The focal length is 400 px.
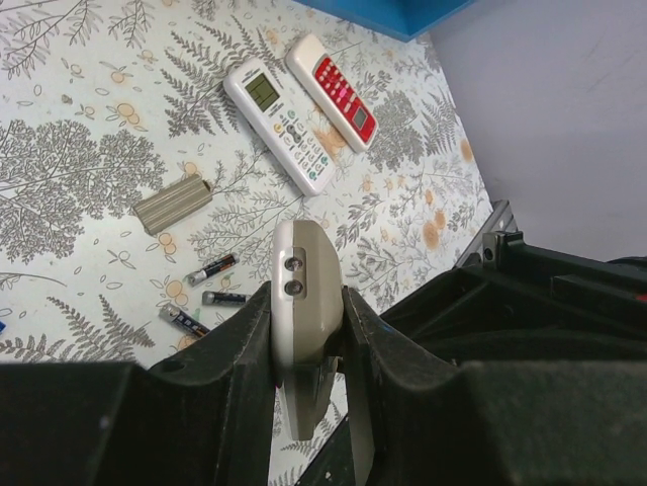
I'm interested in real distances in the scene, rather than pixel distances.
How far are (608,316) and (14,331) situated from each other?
11.16 inches

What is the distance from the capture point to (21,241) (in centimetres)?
22.7

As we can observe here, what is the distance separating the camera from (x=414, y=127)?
0.56m

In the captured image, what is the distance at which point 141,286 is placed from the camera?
0.27 metres

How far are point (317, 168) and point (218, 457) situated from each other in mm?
332

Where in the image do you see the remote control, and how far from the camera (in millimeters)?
(306, 294), 111 millimeters

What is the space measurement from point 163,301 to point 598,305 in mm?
252

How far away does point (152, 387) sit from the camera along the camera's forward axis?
41 millimetres

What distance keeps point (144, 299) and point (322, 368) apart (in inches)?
7.65

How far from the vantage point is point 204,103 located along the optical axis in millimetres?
327

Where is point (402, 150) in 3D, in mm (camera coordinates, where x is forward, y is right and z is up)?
(531, 117, 129)

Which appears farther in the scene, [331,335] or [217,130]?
[217,130]

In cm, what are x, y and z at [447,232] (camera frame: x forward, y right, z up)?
(58.5, 19.4, 2.1)

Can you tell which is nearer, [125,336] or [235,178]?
[125,336]

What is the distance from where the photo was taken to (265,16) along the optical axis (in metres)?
0.39

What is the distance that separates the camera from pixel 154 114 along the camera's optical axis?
295mm

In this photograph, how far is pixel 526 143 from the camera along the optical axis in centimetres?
68.3

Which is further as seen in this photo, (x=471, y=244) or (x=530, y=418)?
(x=471, y=244)
